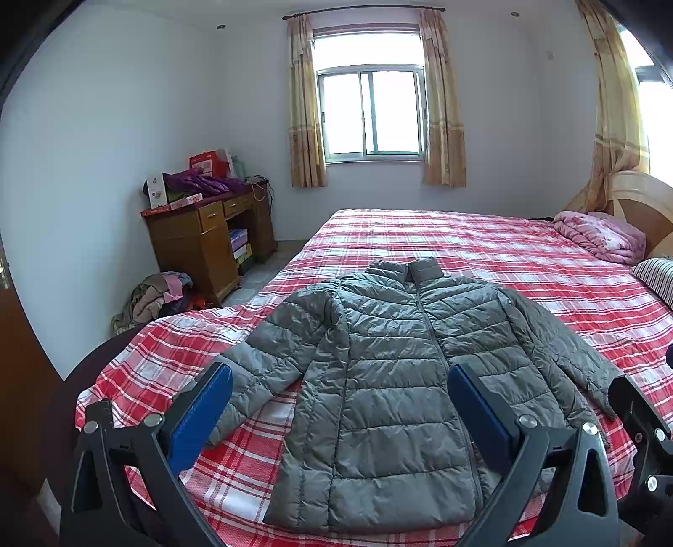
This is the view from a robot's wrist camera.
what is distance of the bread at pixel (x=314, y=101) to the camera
I don't see the bread anywhere in the frame.

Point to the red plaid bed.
(x=483, y=243)

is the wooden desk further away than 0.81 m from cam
yes

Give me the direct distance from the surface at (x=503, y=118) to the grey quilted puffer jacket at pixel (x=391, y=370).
2.66 m

